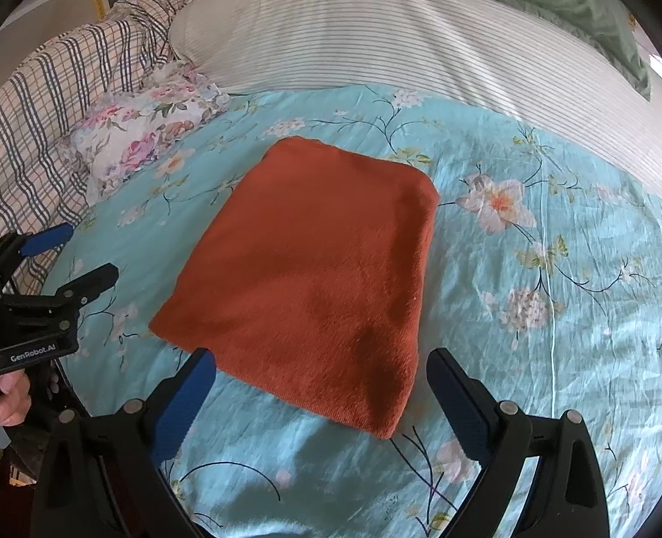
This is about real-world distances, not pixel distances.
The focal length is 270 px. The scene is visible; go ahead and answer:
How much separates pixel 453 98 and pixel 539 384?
50.9cm

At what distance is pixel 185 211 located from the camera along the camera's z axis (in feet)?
1.195

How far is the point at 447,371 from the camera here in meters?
0.093

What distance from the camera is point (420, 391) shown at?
0.178m

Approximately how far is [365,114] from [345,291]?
37.2cm

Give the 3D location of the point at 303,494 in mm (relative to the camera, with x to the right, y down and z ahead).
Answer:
(-18, 162, 144)

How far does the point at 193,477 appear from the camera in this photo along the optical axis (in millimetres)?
153

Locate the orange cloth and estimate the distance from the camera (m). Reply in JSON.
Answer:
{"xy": [310, 271], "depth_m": 0.227}

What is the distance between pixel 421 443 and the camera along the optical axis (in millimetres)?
150

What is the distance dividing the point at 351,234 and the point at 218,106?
596mm

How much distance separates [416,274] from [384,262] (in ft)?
0.101

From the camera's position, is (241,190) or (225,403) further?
(241,190)

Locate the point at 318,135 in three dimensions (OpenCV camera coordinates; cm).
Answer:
(-1.9, -22.8, 42.0)

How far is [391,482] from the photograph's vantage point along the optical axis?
5.33 inches

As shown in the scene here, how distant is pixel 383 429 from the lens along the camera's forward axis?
154 millimetres

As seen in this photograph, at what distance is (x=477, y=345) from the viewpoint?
18.9 cm

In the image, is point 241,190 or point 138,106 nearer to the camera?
point 241,190

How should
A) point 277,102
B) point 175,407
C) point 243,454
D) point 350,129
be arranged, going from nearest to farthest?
point 175,407 < point 243,454 < point 350,129 < point 277,102
